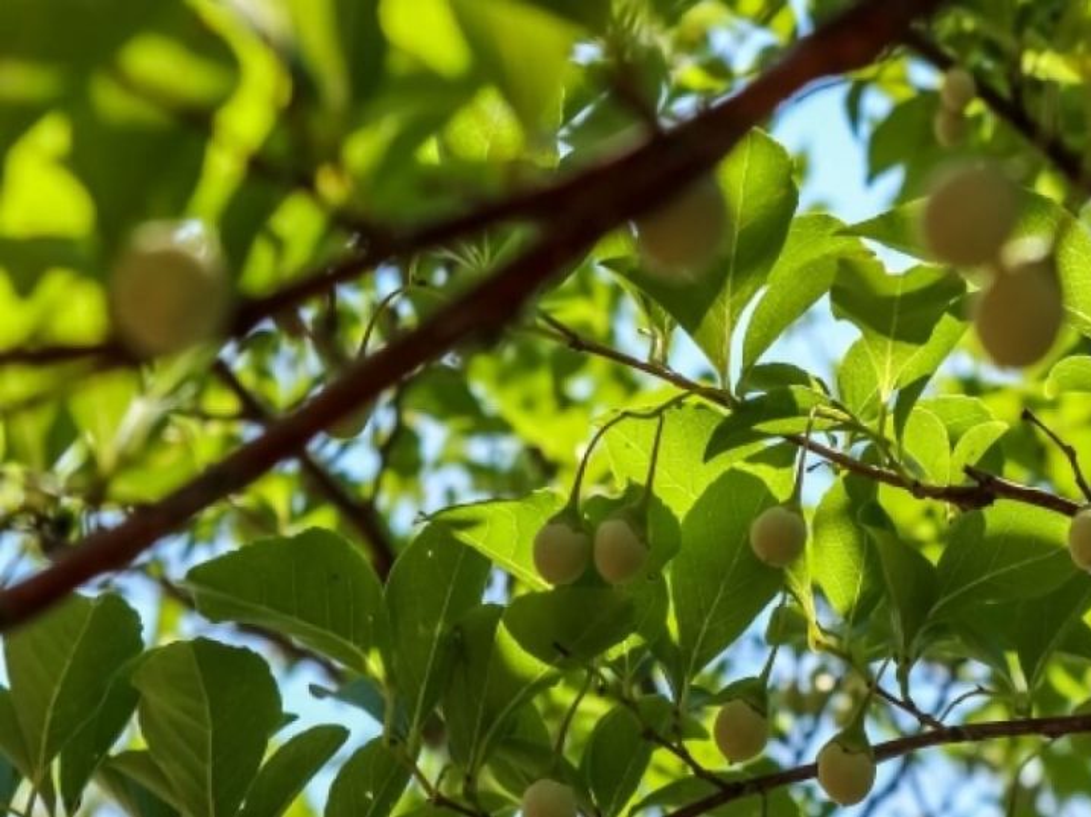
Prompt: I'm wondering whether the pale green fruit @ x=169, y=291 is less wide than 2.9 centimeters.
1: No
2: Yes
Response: 2

